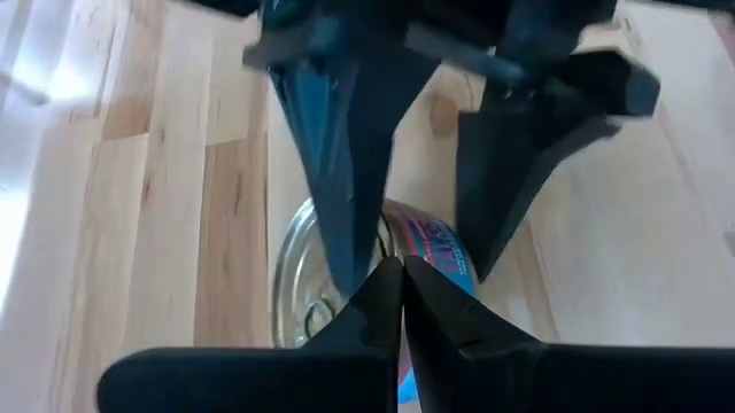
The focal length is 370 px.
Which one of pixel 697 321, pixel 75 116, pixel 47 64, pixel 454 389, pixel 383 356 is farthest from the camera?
pixel 47 64

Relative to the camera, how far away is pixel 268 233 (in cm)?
21.4

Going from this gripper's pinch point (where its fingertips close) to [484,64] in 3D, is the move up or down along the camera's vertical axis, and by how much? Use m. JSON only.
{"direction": "up", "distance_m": 0.066}

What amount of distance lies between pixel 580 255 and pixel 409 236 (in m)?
0.106

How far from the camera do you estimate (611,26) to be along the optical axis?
216 millimetres

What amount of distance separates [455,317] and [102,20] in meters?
0.376

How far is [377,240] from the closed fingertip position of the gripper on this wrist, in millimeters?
14

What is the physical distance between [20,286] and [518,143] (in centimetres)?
30.2

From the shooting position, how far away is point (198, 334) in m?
0.203

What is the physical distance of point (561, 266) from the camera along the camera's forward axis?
0.180 m

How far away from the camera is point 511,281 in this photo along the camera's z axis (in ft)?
0.597

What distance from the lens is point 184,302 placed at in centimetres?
21.0

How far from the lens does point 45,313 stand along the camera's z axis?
22.4cm

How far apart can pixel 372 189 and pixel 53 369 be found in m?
0.232

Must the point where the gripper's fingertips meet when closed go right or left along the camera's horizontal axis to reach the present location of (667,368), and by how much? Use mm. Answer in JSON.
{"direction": "right", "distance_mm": 18}

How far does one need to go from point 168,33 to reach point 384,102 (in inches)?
10.53

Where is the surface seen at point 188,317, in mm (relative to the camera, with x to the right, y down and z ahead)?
(-101, 60, 207)

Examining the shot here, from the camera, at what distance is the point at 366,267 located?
115 mm

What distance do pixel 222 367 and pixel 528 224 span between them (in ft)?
0.595

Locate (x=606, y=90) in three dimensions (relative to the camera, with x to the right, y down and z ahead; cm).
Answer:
(8.7, -4.4, 13.5)

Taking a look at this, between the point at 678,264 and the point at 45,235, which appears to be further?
the point at 45,235

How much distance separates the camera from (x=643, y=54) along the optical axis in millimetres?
207

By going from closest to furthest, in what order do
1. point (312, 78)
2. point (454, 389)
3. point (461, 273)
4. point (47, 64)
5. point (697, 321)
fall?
point (454, 389)
point (312, 78)
point (461, 273)
point (697, 321)
point (47, 64)

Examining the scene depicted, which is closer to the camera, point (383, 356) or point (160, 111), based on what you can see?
point (383, 356)

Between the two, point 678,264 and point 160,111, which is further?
point 160,111

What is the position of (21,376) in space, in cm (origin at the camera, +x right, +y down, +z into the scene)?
(-20.1, 9.6, 21.3)

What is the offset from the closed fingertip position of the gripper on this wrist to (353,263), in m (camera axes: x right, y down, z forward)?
(-0.015, -0.003, 0.002)
